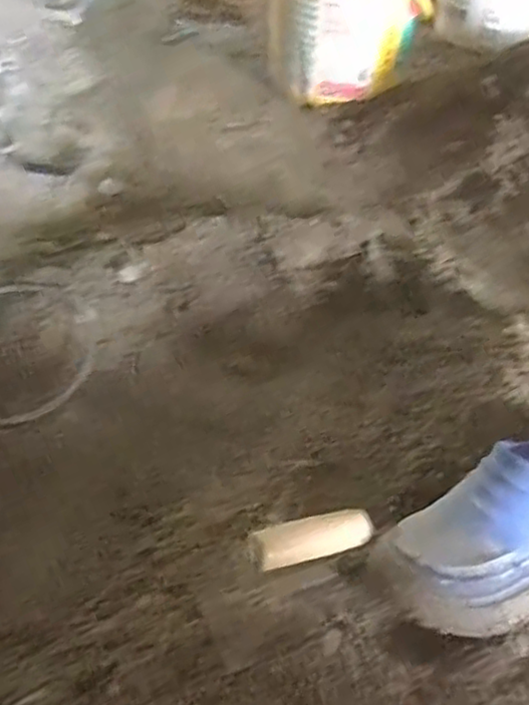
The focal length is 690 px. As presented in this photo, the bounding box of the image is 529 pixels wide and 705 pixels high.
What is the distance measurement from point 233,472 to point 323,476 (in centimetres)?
10.4

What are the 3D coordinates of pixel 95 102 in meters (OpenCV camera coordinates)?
(-0.334, -0.497, 1.397)

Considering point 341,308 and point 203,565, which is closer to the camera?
point 203,565

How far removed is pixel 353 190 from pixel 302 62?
0.999 feet

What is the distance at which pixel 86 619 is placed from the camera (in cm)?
60.3

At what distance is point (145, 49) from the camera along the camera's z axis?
1504 millimetres

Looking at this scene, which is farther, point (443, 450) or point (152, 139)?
point (152, 139)

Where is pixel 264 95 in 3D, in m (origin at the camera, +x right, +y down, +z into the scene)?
(0.001, -0.527, 1.423)

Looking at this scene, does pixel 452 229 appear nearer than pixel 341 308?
No

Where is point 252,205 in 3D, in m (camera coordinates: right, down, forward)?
(-0.021, -0.265, 1.249)

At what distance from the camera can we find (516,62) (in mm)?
1154

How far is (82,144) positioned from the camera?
132.1 cm

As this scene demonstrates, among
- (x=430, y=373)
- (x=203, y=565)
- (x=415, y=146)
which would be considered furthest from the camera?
(x=415, y=146)

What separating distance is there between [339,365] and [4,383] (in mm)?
399

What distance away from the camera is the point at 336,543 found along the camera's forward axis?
56.5 centimetres

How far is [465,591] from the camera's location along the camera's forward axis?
53.7 centimetres

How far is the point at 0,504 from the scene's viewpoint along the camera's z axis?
742 millimetres

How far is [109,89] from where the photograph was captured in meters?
1.43

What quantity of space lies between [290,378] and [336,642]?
14.77 inches

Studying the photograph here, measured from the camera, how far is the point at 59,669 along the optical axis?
55.0 centimetres

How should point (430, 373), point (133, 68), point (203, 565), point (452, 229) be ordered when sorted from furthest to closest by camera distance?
point (133, 68)
point (452, 229)
point (430, 373)
point (203, 565)

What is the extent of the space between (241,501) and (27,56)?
1.18 m

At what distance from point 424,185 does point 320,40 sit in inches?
14.02
